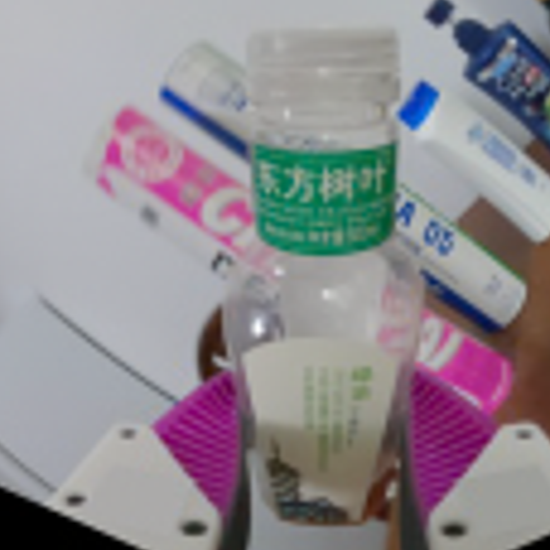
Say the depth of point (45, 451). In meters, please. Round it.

I'd say 0.94 meters.

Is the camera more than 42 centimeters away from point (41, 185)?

Yes.

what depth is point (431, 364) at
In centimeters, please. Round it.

Roughly 30 centimeters.

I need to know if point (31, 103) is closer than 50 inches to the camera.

Yes.

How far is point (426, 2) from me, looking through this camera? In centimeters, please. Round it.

44 centimeters, roughly.

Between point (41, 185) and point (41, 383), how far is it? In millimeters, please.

It comes to 563 millimeters.

